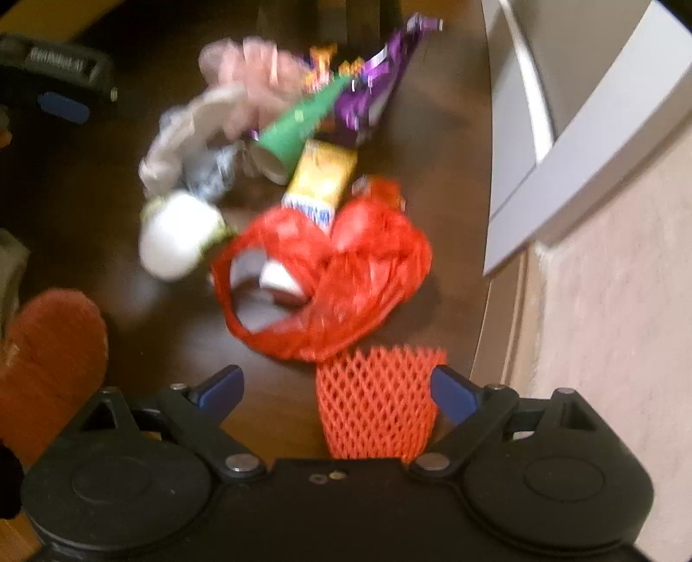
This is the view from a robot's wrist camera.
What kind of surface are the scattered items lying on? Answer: They are lying on a dark brown, smooth floor-like surface.
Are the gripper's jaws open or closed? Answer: Open
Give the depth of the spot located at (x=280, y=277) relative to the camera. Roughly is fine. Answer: 219mm.
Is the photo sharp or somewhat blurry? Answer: The photo is somewhat blurry, with soft edges on the objects.
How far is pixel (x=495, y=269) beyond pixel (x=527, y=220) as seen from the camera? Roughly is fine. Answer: 49mm.
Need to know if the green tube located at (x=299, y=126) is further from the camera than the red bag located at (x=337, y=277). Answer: Yes.
